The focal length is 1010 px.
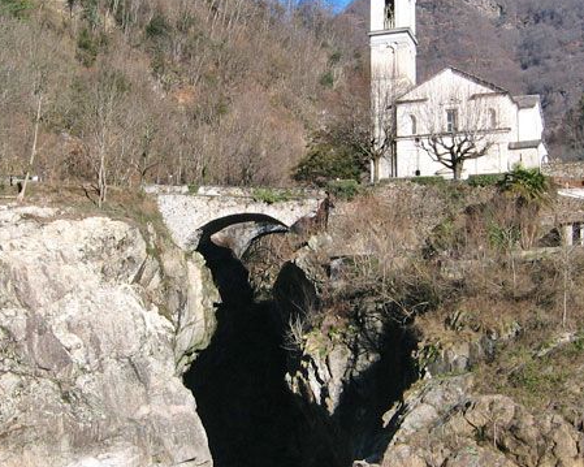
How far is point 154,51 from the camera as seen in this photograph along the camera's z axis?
2757 inches

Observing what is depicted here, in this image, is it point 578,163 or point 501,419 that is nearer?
point 501,419

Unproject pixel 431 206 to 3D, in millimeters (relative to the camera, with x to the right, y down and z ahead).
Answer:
(6503, -1278, 47083)

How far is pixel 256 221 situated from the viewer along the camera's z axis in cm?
4984

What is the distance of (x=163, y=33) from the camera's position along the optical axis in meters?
71.5

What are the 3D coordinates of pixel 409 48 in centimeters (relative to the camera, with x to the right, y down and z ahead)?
(723, -1140, 6190)

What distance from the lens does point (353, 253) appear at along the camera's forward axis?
144 feet

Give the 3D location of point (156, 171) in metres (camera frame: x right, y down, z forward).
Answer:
(-7.06, -3.27, 52.85)

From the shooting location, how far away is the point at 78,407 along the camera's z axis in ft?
127

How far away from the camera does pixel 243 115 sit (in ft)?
203

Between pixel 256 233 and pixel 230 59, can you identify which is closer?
pixel 256 233

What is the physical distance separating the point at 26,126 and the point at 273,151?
15.1m

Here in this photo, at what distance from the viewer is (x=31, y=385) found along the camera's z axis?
3841 centimetres

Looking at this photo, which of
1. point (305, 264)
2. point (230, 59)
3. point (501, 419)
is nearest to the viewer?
point (501, 419)

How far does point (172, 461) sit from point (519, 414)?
14.9 meters

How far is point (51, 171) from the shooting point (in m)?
48.7

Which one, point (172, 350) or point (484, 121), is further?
point (484, 121)

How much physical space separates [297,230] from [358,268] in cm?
688

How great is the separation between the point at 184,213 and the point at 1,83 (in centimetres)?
999

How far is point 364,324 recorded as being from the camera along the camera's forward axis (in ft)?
132

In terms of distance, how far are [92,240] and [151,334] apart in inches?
180

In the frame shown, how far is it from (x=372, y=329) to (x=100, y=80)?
88.4 feet

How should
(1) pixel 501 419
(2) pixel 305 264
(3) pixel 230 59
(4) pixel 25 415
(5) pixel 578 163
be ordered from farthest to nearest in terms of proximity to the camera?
(3) pixel 230 59 → (5) pixel 578 163 → (2) pixel 305 264 → (4) pixel 25 415 → (1) pixel 501 419
